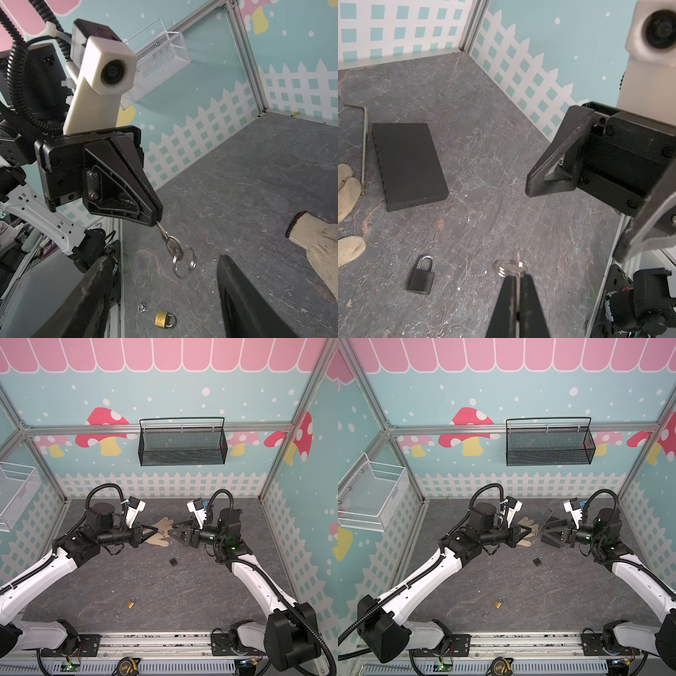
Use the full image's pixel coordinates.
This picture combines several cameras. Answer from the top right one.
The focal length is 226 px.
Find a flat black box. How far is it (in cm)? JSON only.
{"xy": [407, 164], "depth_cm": 40.5}
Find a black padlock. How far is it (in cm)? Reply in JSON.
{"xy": [422, 276], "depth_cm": 34.0}
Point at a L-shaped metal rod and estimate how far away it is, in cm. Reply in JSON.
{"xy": [364, 146], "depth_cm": 40.7}
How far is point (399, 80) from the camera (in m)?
0.54
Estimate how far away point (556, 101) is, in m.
0.70
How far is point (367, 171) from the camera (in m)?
0.39
